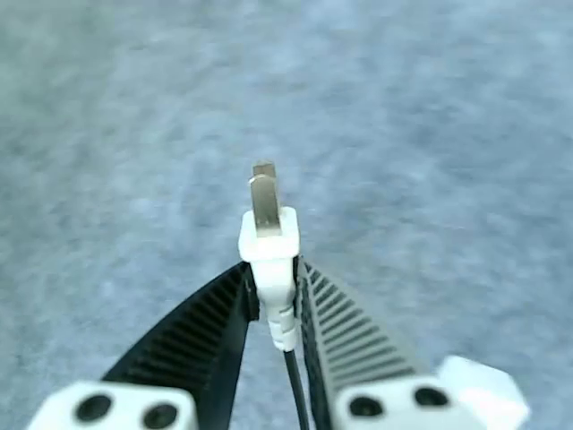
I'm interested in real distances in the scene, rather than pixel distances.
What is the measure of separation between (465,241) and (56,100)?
0.452 ft

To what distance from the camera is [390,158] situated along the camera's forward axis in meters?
0.125

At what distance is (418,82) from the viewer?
115 mm

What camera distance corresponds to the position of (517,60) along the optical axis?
0.111 m

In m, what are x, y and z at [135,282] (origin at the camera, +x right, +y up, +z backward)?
(-0.056, -0.025, -0.151)

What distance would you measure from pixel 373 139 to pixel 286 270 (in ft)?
0.157

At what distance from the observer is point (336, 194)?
5.18 inches

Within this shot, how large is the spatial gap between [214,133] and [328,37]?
0.043 m

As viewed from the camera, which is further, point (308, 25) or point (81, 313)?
point (81, 313)

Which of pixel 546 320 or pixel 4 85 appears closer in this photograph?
pixel 4 85

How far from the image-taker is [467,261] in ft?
0.460

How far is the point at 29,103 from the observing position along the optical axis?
0.124 m

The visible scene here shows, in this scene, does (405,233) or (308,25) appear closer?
(308,25)

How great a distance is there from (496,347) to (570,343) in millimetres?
28

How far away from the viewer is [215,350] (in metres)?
0.092

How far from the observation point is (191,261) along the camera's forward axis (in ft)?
0.477

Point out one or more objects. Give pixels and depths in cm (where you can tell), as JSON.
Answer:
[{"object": "flat metal prongs", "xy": [264, 193]}, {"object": "plug", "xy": [269, 246], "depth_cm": 10.7}, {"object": "black cord", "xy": [295, 385]}]

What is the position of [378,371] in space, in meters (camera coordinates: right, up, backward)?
(0.019, -0.032, -0.083)
